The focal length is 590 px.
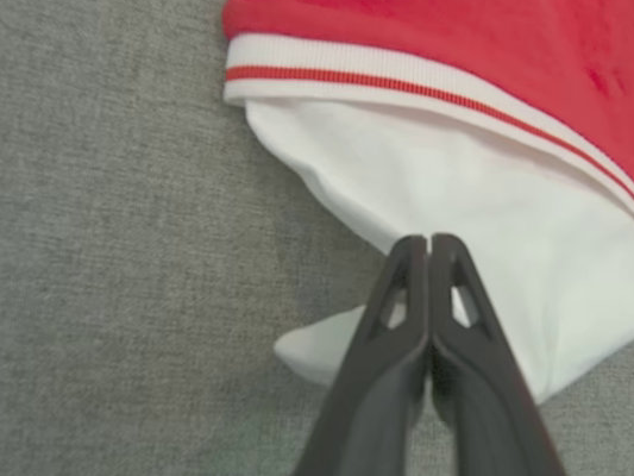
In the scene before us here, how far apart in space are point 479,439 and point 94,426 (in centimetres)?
8.8

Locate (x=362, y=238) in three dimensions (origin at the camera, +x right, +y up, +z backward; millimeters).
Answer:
(12, 0, -148)

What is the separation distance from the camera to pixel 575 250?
138 millimetres

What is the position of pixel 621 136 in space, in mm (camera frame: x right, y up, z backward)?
(103, 35, -185)

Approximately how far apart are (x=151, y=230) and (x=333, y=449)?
0.081 m

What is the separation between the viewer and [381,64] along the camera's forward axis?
5.46 inches

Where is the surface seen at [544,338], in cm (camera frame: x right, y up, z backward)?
(5.1, -2.3, -12.6)

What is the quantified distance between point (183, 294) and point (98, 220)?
0.076 feet

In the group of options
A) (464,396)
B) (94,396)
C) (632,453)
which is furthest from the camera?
(632,453)

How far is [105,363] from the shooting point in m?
0.127

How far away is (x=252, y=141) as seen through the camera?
14.2cm

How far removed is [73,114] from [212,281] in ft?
0.149

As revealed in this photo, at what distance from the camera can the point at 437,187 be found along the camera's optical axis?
133mm

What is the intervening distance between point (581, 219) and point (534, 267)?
0.022m

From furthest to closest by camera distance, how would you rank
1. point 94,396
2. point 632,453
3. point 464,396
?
point 632,453 > point 94,396 > point 464,396

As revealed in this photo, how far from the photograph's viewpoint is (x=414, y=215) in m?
0.131

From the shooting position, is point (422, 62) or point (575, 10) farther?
point (575, 10)

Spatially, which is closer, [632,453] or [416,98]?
[416,98]

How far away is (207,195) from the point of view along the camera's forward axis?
0.137m

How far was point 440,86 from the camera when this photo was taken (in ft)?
0.451

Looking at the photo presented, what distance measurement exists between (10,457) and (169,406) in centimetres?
3.0

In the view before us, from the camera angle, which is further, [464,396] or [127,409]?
[127,409]

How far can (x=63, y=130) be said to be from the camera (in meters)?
0.129
